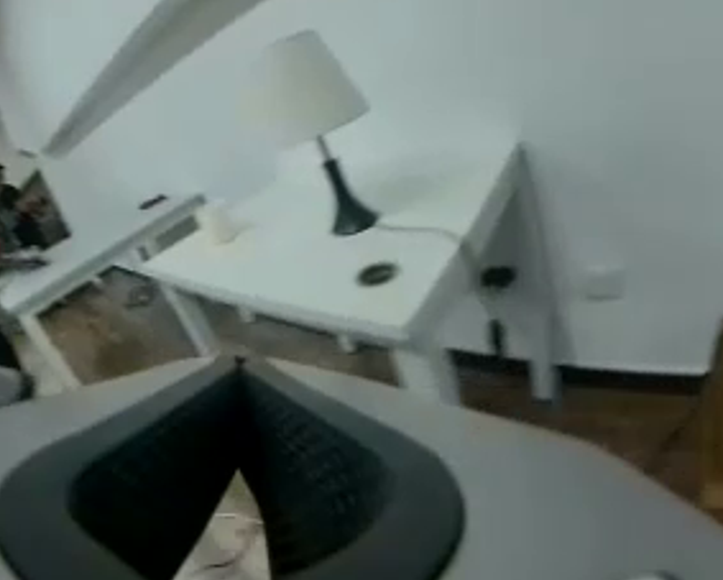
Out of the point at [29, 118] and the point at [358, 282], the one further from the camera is the point at [29, 118].
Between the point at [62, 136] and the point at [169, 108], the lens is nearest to the point at [169, 108].
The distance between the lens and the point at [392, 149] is 0.973 m.
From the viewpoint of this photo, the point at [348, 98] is 0.562 m away.
